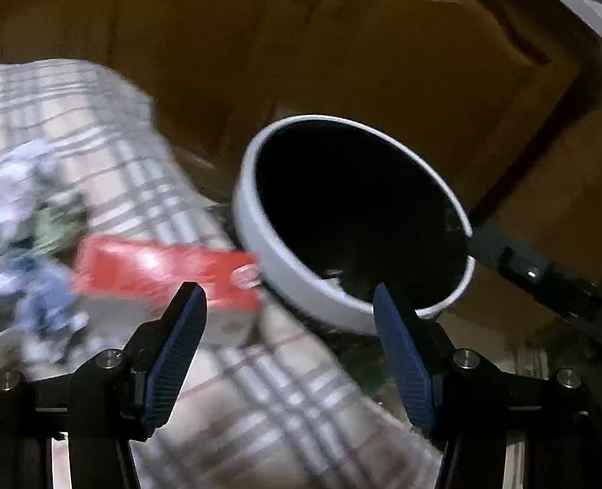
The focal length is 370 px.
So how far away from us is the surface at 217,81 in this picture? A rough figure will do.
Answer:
645 mm.
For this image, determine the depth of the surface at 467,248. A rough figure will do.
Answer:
169 mm.
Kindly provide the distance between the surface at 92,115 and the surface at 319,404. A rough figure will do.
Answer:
259 mm.
